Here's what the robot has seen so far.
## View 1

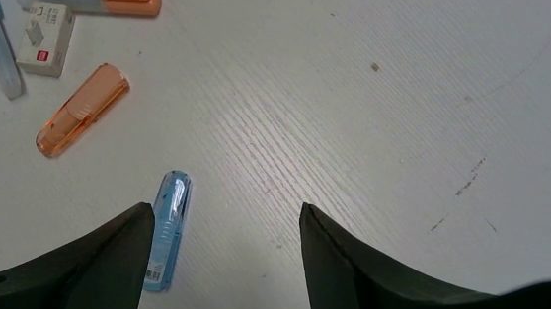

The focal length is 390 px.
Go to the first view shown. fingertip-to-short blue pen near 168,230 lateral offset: 0.046 metres to the left
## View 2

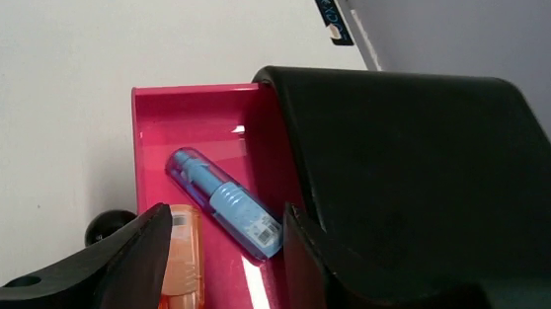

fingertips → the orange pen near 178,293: 0.067 metres
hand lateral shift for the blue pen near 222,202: 0.005 metres to the left
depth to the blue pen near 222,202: 0.219 metres
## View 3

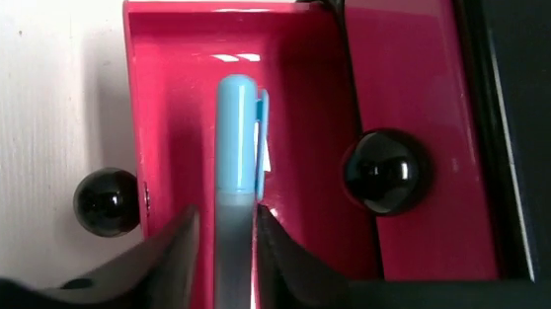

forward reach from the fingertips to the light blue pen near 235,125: 0.015 metres
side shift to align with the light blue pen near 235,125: 0.004 metres to the right
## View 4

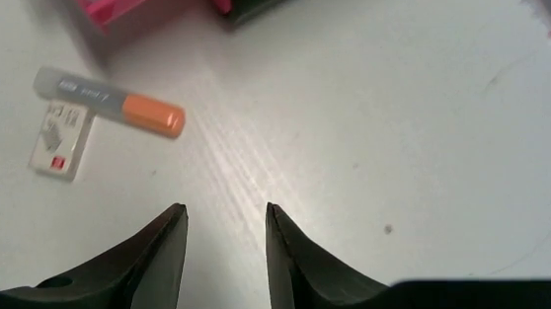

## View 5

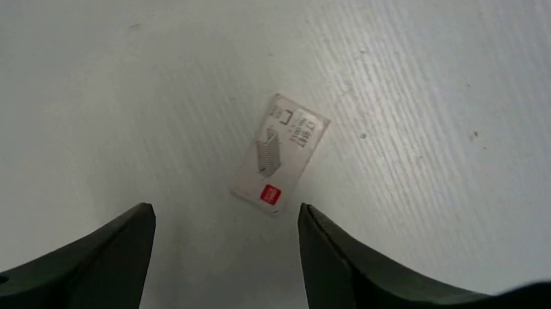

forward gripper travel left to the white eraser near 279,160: 0.044 metres
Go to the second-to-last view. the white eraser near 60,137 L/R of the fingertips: left
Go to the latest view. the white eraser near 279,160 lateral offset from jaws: 0.025 metres to the right
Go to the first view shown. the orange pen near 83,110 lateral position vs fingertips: 0.115 metres to the left
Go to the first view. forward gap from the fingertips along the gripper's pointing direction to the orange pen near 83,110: 0.137 metres
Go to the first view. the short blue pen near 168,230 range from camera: 0.273 metres
